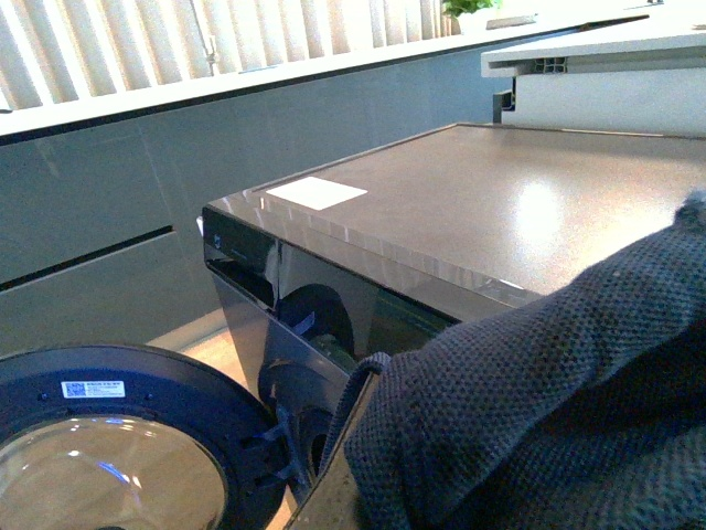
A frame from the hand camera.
- Measured from the camera, is pixel (134, 381) farther than the clothes at (552, 409)?
- Yes
- What's the camera's distance to pixel (578, 246)?
- 12.7in
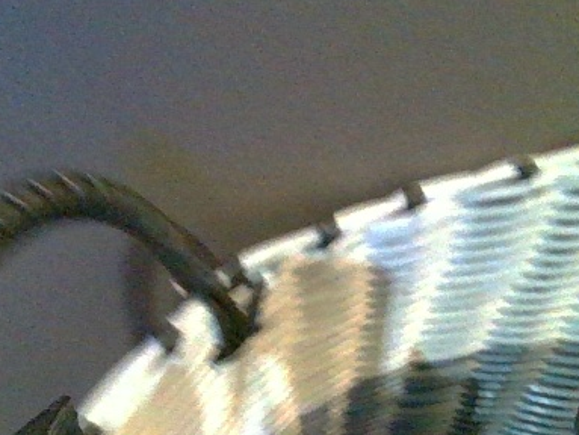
- Measured from the camera, is pixel (156, 369) farther than pixel (548, 343)?
- No
- What's the camera's distance to pixel (411, 58)?
- 8.7in
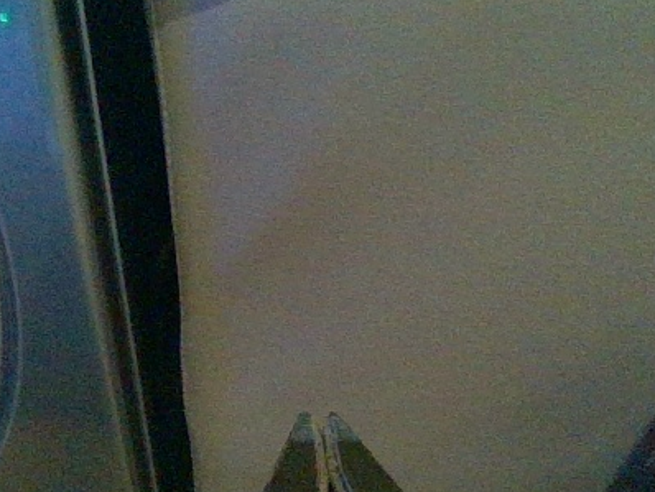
- What's the camera's distance to the beige panel at (464, 208)?
- 11.6in
